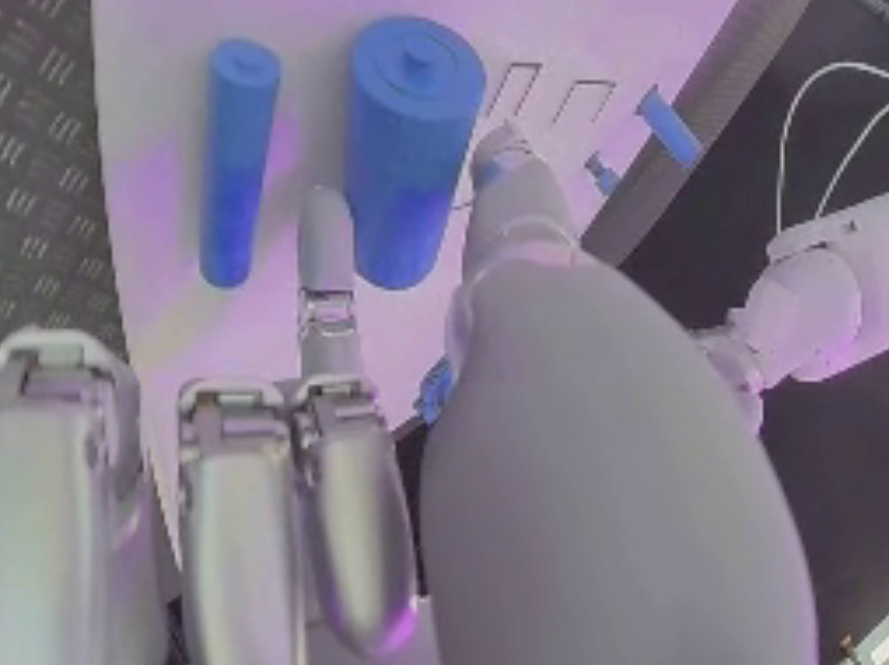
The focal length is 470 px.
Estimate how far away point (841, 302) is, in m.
0.31
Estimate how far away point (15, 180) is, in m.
0.07
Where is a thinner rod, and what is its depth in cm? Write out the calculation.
Location: (236, 159)
Edges: (235, 285), (246, 41)
Apparent size = sqrt((246 - 235)**2 + (285 - 41)**2) = 244 px
Actual size ~ 4.9 cm
Distance = focal length * actual size / apparent size = 470 * 4.9 / 244 = 9.4 cm
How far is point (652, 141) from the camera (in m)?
0.39
